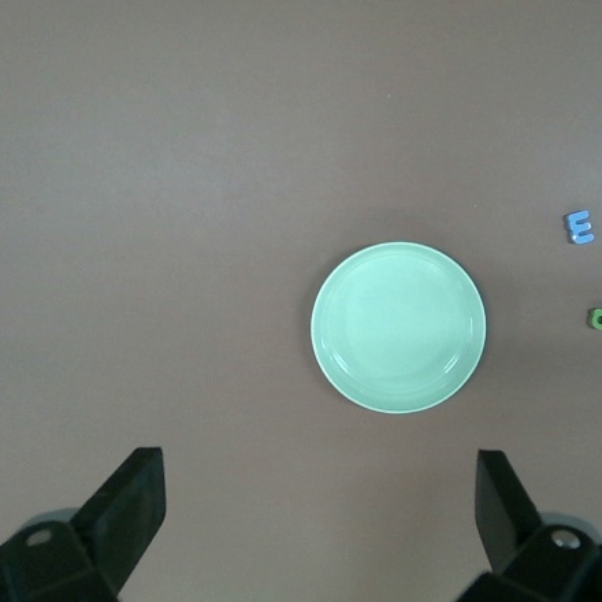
i wonder if the pale mint-green round plate is wider than 0.1 m
Return a boolean.
True
Checking: how far is the pale mint-green round plate from my camera right now?
About 0.627 m.
